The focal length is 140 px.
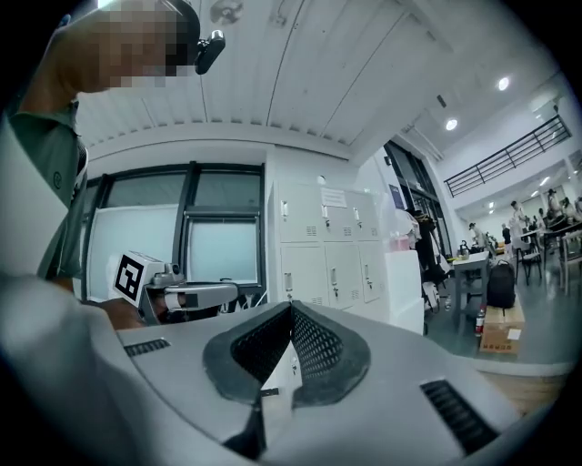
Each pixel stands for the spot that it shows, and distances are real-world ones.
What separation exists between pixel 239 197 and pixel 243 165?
454 mm

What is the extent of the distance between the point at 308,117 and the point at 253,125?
672 millimetres

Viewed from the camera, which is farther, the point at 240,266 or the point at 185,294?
the point at 240,266

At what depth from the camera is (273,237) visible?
0.875 m

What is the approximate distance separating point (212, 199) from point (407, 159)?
222.46 inches

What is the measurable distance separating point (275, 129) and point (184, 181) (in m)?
1.281

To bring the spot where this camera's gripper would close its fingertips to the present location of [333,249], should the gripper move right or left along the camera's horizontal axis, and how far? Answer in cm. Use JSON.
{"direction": "right", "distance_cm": 28.1}

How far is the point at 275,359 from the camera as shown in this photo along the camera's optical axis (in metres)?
0.077

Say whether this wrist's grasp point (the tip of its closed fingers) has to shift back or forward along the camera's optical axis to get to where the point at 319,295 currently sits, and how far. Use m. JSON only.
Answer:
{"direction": "forward", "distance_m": 0.682}

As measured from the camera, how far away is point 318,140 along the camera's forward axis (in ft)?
5.312

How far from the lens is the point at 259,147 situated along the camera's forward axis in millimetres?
1448

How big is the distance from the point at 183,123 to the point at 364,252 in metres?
2.356

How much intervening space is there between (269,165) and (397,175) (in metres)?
3.121

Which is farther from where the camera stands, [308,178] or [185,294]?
[308,178]

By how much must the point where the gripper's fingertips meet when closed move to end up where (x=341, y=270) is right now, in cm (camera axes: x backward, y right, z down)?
(-76.1, 33.4, 18.9)

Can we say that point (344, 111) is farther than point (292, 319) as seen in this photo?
Yes

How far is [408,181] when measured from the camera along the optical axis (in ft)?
9.401

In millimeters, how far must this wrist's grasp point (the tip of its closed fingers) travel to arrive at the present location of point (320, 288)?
770

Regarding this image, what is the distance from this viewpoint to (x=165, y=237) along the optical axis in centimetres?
121.3

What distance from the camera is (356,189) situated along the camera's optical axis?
5.724ft

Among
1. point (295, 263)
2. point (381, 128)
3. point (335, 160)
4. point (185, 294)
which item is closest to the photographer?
point (185, 294)

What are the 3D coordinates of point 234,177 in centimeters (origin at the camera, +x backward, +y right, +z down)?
(-168.5, -77.2, -76.5)

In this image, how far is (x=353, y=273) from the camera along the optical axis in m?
0.888

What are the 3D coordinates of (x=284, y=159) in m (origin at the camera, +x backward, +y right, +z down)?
(-1.529, -0.094, -0.892)

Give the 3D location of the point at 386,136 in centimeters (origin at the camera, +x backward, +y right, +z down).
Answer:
(-127.5, 114.3, -118.3)

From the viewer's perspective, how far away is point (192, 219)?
1353 millimetres

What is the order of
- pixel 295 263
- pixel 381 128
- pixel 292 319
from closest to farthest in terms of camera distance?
pixel 292 319
pixel 295 263
pixel 381 128
